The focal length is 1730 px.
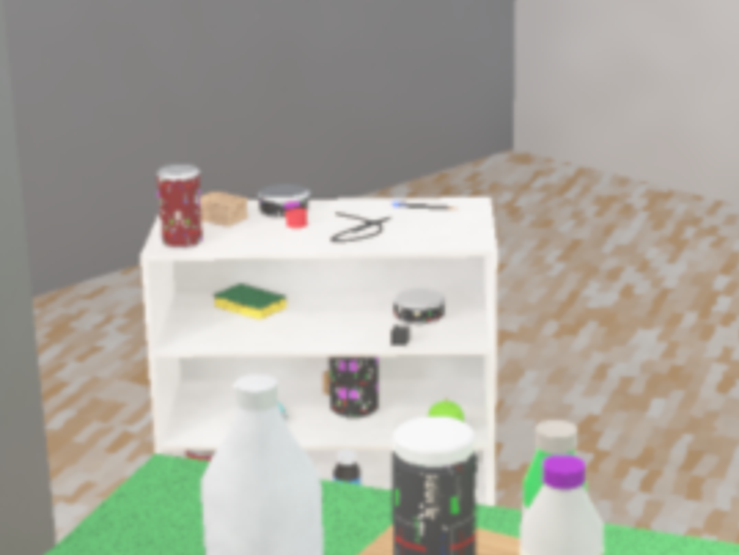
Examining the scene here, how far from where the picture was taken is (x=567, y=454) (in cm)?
122.9

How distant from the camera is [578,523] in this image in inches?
47.58

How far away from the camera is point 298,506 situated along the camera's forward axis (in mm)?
1241

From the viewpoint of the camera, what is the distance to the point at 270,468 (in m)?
1.235
